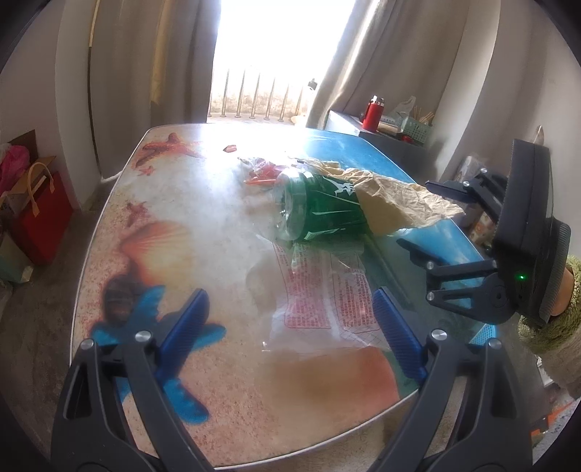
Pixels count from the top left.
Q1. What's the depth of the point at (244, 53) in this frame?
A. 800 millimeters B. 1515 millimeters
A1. B

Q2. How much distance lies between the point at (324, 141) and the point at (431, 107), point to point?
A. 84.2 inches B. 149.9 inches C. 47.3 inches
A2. C

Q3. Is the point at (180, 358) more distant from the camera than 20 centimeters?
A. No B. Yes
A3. A

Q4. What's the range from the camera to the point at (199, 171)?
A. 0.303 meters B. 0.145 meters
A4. A

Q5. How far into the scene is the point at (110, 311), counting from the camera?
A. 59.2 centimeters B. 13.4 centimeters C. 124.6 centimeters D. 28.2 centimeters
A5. B

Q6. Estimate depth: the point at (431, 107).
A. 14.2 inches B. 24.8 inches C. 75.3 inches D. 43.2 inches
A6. D

